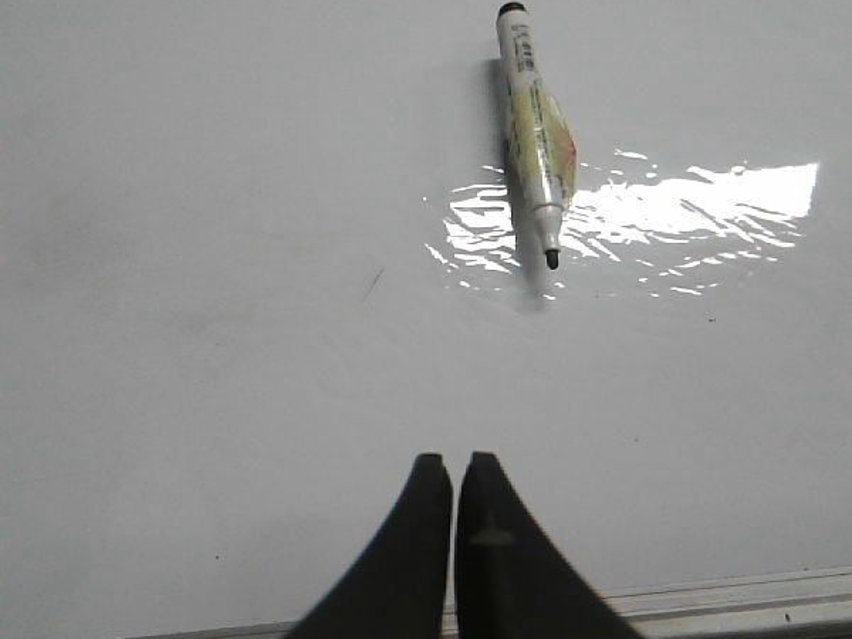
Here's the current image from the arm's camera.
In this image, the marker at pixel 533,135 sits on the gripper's right.
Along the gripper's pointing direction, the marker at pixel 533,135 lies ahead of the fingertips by 7.8 in.
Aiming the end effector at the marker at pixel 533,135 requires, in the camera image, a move up.
